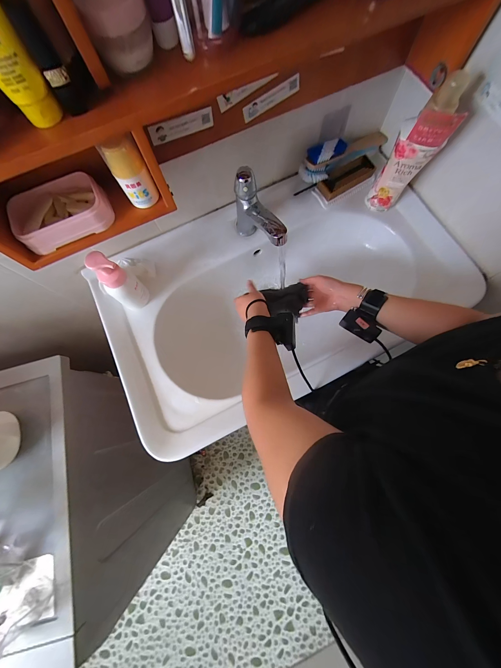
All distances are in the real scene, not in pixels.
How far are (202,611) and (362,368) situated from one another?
135.5cm

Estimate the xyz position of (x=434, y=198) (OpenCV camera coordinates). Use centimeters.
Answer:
(39.5, -28.9, 53.0)

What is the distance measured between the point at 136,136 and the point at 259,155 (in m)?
0.316

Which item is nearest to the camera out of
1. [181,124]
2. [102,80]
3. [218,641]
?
[102,80]

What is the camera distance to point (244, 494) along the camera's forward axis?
119.5cm

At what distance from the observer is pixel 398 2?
0.315 meters

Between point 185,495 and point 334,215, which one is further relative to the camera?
point 185,495

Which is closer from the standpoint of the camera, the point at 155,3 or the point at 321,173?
the point at 155,3

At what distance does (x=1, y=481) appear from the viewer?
1.740ft

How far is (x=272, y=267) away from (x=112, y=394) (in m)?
0.593

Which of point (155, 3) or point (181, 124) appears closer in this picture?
point (155, 3)

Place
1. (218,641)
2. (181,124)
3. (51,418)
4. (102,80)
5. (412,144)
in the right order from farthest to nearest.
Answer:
(218,641)
(51,418)
(412,144)
(181,124)
(102,80)

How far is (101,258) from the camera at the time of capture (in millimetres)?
429

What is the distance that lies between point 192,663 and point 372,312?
1584 millimetres

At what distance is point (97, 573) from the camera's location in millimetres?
521

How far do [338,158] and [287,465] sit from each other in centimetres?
65.8

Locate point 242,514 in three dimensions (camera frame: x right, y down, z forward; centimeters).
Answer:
(-3.8, 85.5, 117.3)

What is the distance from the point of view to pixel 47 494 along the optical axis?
1.723 ft

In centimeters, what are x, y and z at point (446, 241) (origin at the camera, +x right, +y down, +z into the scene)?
(43.5, -20.5, 55.0)

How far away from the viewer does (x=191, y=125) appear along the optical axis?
40.3 cm

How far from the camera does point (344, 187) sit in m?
0.591

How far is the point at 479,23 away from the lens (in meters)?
0.377

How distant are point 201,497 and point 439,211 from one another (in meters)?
1.407
